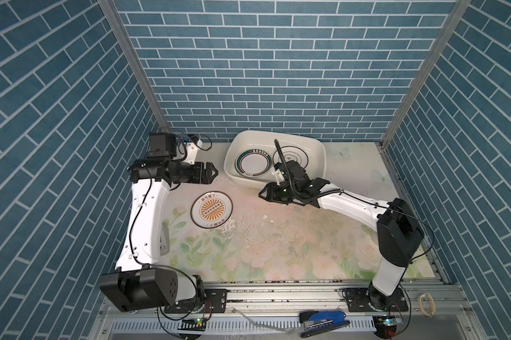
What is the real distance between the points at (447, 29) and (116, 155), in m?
1.293
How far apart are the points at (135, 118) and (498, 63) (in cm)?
127.3
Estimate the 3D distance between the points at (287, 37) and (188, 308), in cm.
99.6
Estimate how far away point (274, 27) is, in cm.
81.6
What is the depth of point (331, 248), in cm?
87.6
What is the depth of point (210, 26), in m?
0.813
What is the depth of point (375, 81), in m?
0.989
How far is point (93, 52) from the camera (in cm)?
70.5
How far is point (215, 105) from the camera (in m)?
1.081
